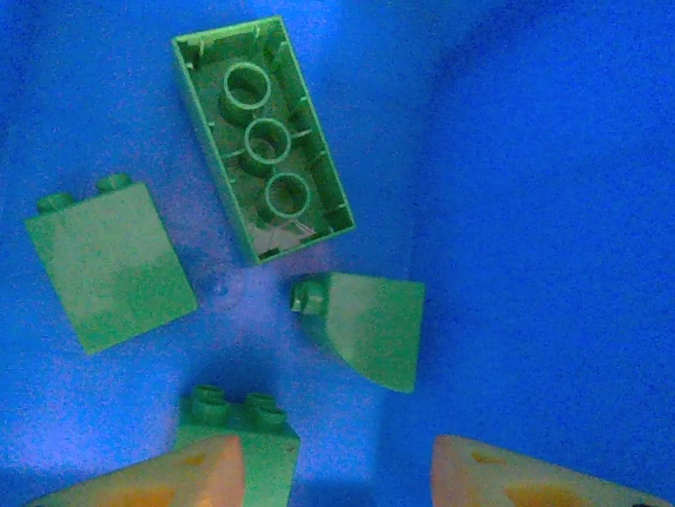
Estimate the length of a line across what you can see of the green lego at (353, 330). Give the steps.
Real size ≈ 2.4 cm
Opposite edges: (349, 365), (360, 276)
Size in the image = sqrt((360 - 349)^2 + (365 - 276)^2) = 90 px
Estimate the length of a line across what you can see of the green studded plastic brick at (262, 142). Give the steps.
Real size ≈ 6.6 cm
Opposite edges: (221, 28), (301, 248)
Size in the image = sqrt((301 - 221)^2 + (248 - 28)^2) = 234 px
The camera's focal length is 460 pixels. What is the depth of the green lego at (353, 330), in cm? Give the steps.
Depth = focal length * real size / size in the image = 460 * 2.4 / 90 = 12.3 cm
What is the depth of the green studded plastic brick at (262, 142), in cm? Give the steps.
Depth = focal length * real size / size in the image = 460 * 6.6 / 234 = 13.0 cm
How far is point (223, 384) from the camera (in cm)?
14.5
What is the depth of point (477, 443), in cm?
8.4
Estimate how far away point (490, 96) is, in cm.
13.3
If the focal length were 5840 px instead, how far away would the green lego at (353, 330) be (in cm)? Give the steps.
Depth = focal length * real size / size in the image = 5840 * 2.4 / 90 = 155.7 cm
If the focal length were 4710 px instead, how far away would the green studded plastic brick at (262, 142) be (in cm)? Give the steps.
Depth = focal length * real size / size in the image = 4710 * 6.6 / 234 = 132.8 cm
